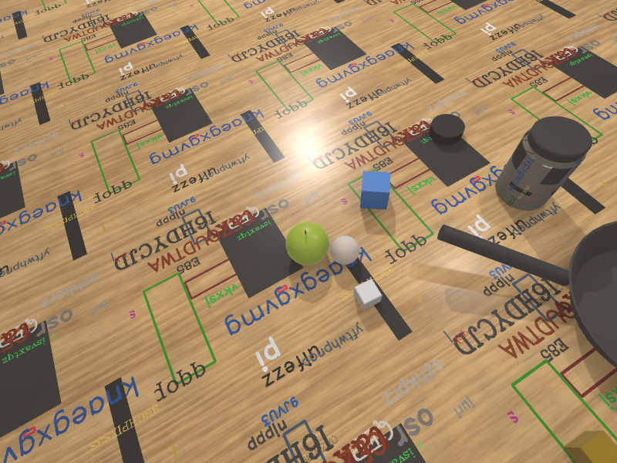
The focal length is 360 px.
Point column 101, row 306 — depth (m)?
Roughly 0.535 m from the viewpoint.

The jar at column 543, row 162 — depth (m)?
Roughly 0.470 m from the viewpoint.

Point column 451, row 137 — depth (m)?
Roughly 0.620 m from the viewpoint.

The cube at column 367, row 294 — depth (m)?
Roughly 0.484 m from the viewpoint.

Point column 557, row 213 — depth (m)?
Roughly 0.553 m from the viewpoint.

